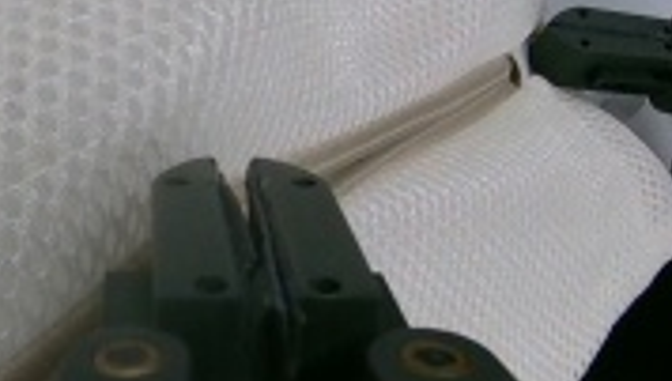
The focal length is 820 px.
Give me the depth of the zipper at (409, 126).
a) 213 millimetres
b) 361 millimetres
a) 213 millimetres
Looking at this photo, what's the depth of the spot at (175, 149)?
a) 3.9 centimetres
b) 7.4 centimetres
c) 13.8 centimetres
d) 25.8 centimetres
c) 13.8 centimetres
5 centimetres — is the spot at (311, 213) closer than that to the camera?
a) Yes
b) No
b) No
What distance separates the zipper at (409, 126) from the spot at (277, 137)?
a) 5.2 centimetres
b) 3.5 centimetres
a) 5.2 centimetres
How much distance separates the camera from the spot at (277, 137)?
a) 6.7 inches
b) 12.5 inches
a) 6.7 inches
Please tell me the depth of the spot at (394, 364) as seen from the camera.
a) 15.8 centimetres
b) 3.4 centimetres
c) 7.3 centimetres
c) 7.3 centimetres
